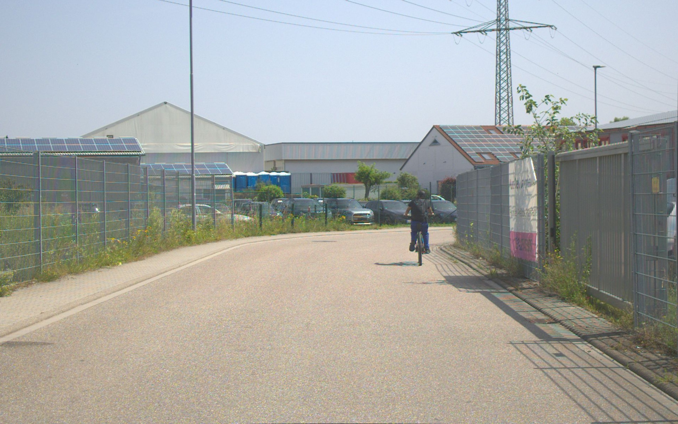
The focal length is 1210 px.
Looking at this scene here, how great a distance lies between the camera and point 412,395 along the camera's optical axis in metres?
9.04

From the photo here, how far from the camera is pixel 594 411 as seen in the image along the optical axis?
8571mm

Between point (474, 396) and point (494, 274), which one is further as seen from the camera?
point (494, 274)

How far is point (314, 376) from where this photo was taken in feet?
32.4

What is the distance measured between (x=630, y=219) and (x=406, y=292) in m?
4.56

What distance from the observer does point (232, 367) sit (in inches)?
411

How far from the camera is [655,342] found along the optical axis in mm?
11646

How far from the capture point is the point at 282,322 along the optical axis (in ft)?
45.6

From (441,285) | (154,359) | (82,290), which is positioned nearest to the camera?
(154,359)

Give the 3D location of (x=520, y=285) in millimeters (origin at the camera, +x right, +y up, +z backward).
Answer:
(2941, -1242, -19387)

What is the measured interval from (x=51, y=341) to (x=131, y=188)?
14396 mm

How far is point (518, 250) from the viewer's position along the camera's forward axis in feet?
73.4

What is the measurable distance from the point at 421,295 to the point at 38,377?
8748 mm

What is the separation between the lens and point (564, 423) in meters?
8.02

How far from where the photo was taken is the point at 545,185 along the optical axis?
774 inches

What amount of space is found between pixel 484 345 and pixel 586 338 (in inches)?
51.6

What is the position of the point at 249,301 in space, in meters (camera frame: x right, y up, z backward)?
(-1.19, -1.27, -16.43)

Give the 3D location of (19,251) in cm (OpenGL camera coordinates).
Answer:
(-466, -64, -1778)

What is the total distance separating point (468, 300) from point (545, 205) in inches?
126

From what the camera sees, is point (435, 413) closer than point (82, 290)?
Yes

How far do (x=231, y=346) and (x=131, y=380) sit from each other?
7.33 feet

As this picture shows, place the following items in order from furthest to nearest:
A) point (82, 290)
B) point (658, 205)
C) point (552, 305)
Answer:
point (82, 290) > point (552, 305) > point (658, 205)

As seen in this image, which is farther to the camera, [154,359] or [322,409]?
[154,359]
